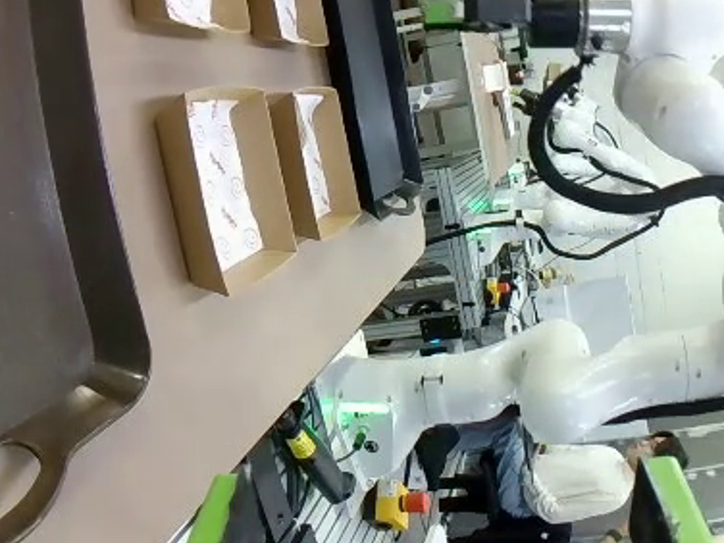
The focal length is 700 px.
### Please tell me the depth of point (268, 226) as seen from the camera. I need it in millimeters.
Point (268, 226) appears at a camera distance of 600 millimeters.

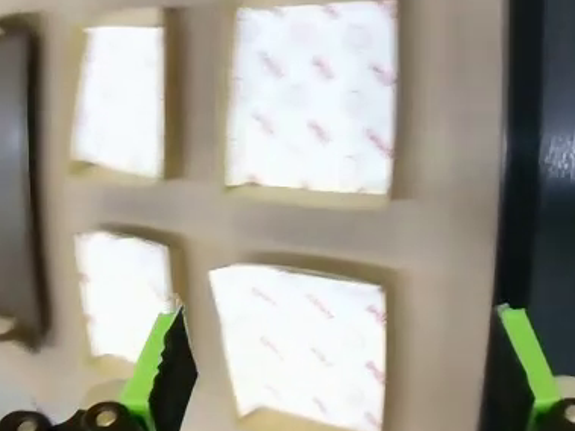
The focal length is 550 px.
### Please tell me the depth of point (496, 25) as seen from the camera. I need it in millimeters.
Point (496, 25) appears at a camera distance of 303 millimeters.

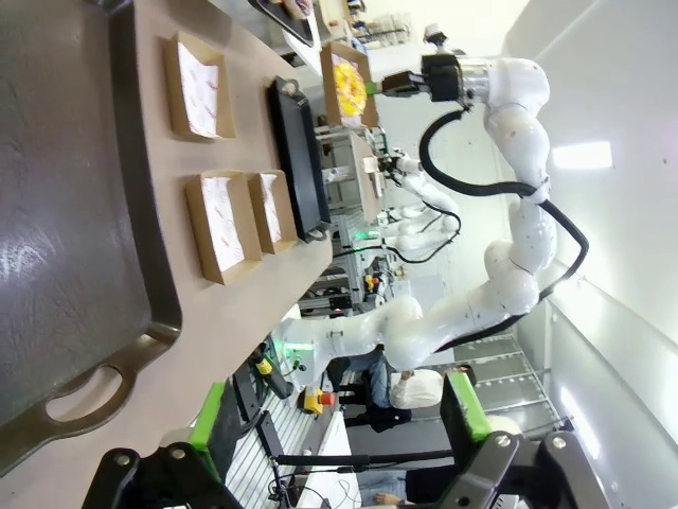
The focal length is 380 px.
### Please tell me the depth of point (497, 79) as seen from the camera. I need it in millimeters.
Point (497, 79) appears at a camera distance of 584 millimeters.

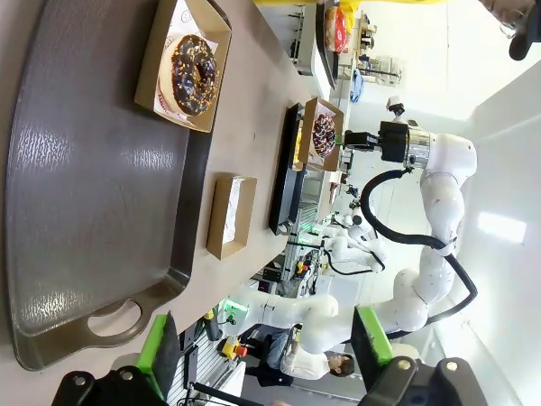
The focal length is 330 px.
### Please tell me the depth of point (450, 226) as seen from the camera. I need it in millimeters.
Point (450, 226) appears at a camera distance of 607 millimeters.

